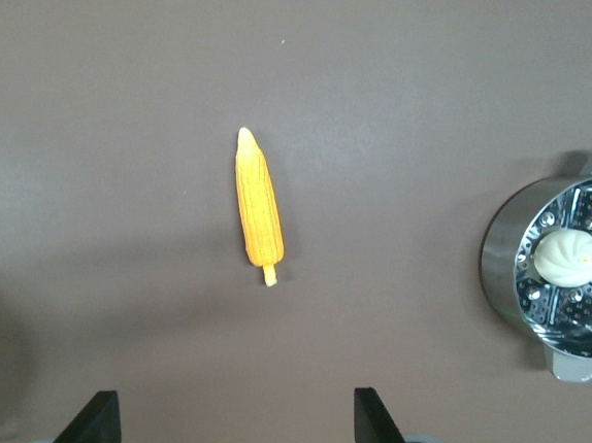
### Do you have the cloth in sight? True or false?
false

### Where in the image do you see the corn, and how far from the camera (in m)? (Use unknown if it's out of view.)
259,206, 0.518 m

